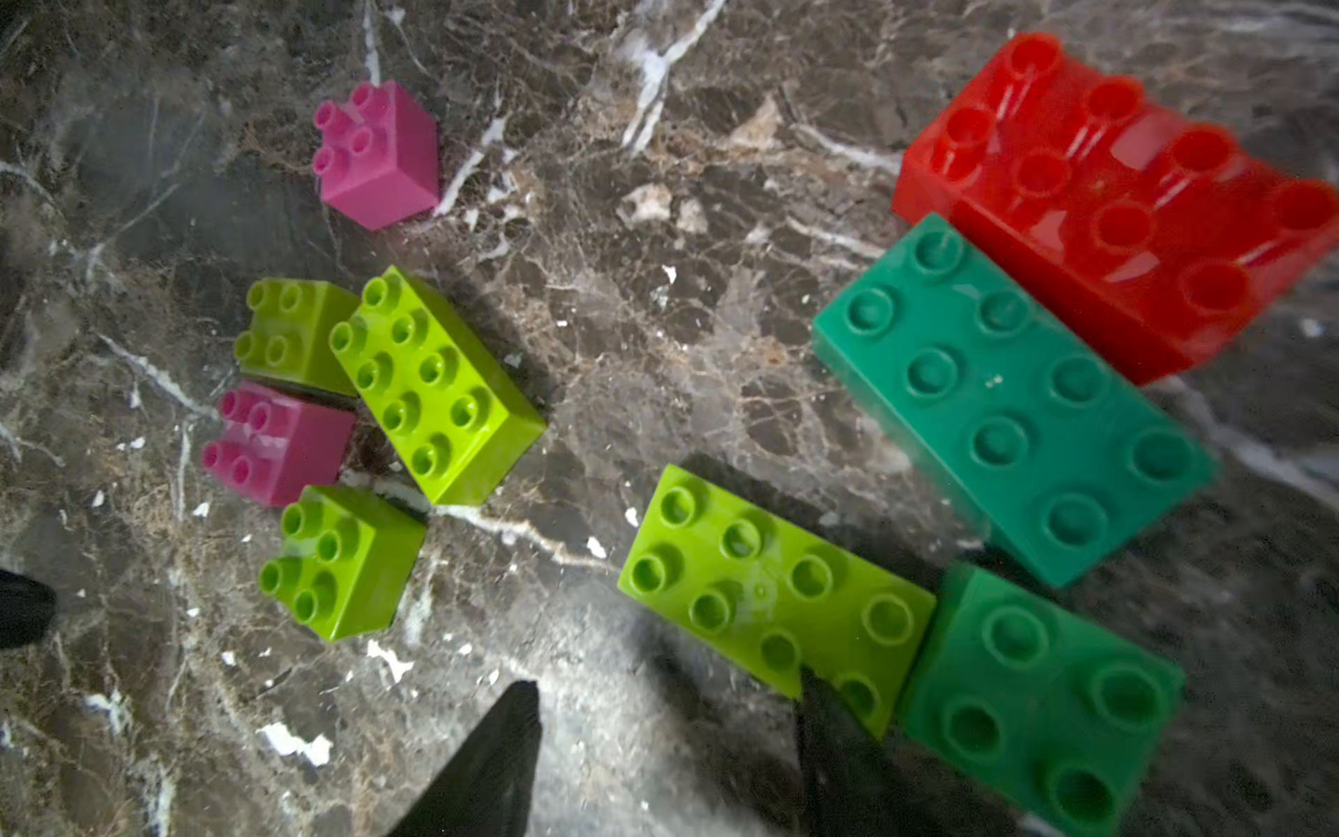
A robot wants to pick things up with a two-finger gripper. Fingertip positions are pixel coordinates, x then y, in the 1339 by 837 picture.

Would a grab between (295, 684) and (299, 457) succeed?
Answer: No

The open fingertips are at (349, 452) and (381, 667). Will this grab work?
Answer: Yes

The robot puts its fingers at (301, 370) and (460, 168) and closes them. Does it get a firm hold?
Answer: No

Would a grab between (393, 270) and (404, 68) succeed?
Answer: Yes

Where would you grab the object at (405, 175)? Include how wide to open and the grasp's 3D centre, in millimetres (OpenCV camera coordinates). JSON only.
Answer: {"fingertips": [[393, 266], [396, 75]], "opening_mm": 71, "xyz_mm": [-95, -87, 165]}

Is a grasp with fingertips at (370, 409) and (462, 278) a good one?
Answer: Yes

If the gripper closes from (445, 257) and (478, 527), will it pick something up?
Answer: Yes

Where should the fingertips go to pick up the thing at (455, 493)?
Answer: [[392, 455], [504, 317]]

